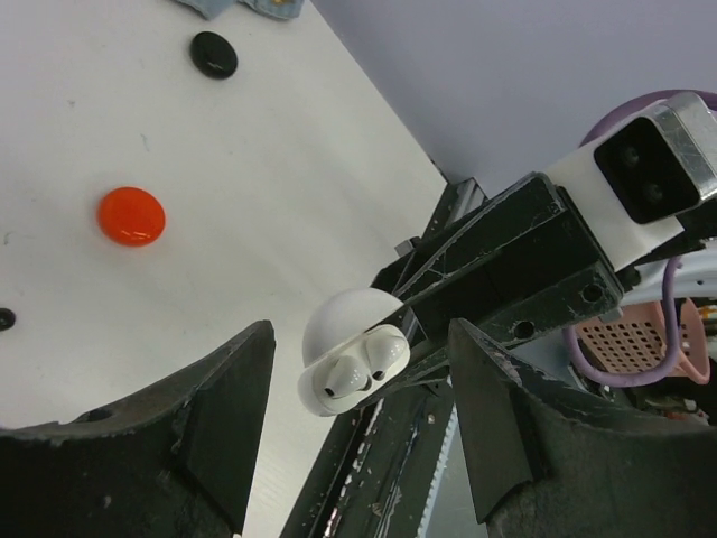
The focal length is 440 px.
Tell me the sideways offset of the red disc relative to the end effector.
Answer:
left 180 mm
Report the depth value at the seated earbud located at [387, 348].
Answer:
approx. 166 mm
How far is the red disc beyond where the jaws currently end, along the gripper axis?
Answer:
approx. 169 mm
